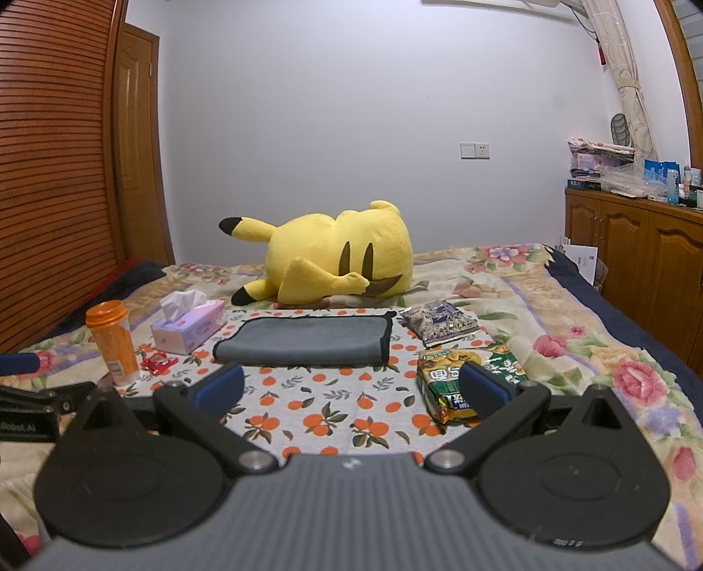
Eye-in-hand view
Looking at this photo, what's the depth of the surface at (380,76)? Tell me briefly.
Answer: The surface at (380,76) sits 157.1 centimeters from the camera.
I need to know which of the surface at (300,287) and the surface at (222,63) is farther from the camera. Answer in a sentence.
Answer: Of the pair the surface at (300,287) and the surface at (222,63), the one farther out is the surface at (222,63).
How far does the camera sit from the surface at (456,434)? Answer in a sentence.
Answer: From the viewpoint of this photo, the surface at (456,434) is 33.7 centimeters away.
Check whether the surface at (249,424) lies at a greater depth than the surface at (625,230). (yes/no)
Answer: No
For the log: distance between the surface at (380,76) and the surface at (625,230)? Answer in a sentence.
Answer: Measured in 3D, the distance from the surface at (380,76) to the surface at (625,230) is 151.8 centimeters.
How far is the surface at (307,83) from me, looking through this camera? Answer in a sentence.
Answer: From the lens, the surface at (307,83) is about 162.1 centimeters away.
